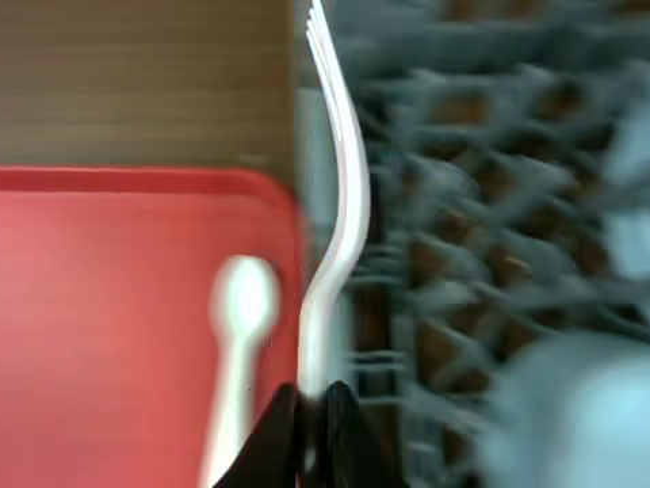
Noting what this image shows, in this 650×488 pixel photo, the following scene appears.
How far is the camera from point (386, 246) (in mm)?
277

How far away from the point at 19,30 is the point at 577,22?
1.291ft

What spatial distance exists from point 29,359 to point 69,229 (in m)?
0.09

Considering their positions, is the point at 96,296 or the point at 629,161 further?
the point at 96,296

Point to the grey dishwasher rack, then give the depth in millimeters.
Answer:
[478,273], 275 millimeters

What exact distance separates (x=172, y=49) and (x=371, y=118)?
0.536 feet

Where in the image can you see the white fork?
[352,204]

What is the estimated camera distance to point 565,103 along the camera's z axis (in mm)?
294

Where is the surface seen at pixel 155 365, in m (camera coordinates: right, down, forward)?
(-0.106, 0.075, 0.269)

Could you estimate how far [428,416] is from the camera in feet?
0.83

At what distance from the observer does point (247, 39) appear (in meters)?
0.33

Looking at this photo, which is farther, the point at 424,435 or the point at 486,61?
the point at 486,61

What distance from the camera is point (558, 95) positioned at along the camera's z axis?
0.971 feet

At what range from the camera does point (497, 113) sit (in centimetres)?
29.7

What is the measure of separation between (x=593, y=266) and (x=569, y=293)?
0.077 feet

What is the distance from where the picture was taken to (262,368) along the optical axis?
0.27 m

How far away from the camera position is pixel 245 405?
25.9 cm

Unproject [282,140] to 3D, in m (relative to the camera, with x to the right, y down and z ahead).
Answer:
(-0.030, -0.073, 0.310)

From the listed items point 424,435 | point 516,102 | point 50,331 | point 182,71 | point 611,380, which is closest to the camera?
point 611,380
